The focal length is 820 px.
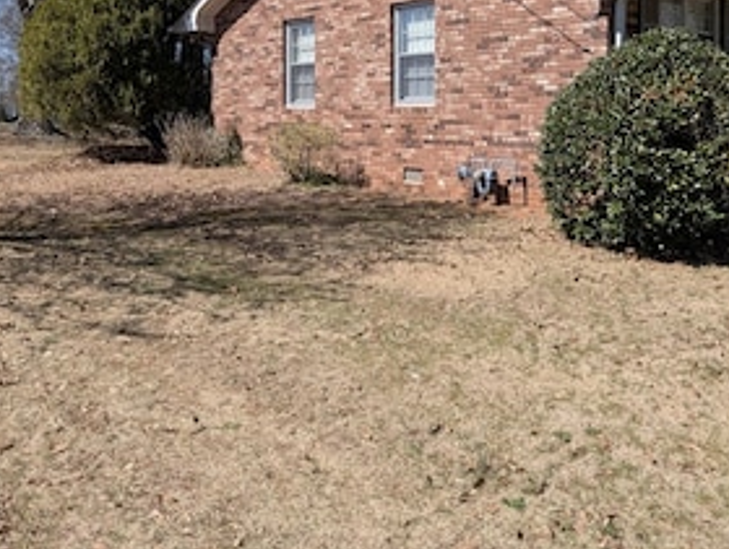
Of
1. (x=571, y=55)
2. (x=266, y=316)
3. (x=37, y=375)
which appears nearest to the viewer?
(x=37, y=375)

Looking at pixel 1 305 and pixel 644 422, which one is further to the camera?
pixel 1 305

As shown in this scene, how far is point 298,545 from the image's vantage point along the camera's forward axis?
3241 millimetres

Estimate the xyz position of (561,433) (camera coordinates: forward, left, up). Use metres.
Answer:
(4.15, -0.96, -0.75)

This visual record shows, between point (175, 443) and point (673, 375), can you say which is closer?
point (175, 443)

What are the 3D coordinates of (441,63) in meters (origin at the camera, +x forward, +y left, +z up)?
(11.03, -1.07, 2.93)

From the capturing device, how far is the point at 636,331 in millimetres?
5656

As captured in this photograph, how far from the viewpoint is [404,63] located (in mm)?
11701

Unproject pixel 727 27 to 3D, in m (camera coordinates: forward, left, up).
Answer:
(11.26, -5.26, 3.57)

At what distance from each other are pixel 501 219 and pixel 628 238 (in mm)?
2027

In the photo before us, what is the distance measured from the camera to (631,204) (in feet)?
24.3

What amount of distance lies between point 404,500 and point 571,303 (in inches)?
124

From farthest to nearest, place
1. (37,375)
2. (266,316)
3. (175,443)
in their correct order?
1. (266,316)
2. (37,375)
3. (175,443)

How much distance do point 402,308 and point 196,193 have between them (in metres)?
6.08

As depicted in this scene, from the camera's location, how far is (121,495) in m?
3.54

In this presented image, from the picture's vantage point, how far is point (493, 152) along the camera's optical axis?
34.7 ft

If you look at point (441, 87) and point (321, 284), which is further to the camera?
point (441, 87)

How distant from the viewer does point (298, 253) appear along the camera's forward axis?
25.3 ft

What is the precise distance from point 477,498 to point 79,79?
13.6 meters

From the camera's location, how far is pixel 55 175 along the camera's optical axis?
44.5ft

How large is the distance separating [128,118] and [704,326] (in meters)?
12.4

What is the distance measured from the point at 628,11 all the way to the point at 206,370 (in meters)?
7.23

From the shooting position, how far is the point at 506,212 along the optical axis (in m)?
9.97
